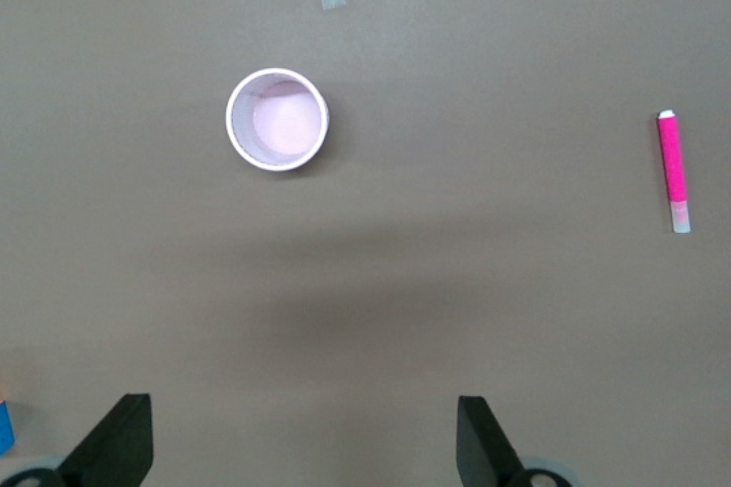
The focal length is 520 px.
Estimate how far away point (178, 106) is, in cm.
55.5
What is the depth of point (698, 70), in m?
0.53
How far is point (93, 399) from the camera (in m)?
0.63
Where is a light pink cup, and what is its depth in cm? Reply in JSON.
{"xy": [276, 118], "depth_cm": 54.7}
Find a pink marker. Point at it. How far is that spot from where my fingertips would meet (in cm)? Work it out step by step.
Where the fingertips would meet: at (306, 407), depth ≈ 16.4 cm
Pink marker: at (670, 129), depth ≈ 53.2 cm
Ahead = object depth − fingertip depth = 53.2 − 16.4 = 36.8 cm
Right of the fingertips ≈ 35.3 cm
Down from the fingertips ≈ -14.8 cm
Straight-line distance = √(ahead² + right² + down²) = √(36.8² + 35.3² + (-14.8)²) = 53.1 cm
